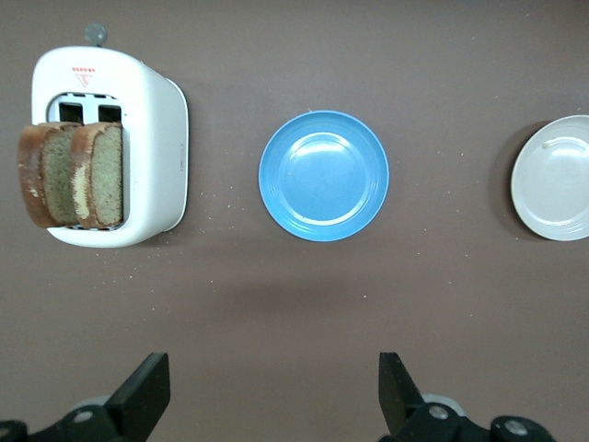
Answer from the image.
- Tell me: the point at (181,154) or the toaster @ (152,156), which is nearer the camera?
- The toaster @ (152,156), by the look of it.
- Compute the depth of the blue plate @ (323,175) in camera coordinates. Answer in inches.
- Depth: 22.0 in.
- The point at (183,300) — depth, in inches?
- It's about 23.3 in away.
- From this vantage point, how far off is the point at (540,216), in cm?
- Somewhere near 58.1 cm.
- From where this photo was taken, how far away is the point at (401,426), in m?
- Looks like 0.108 m.
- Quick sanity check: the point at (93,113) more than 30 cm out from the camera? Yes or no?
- yes
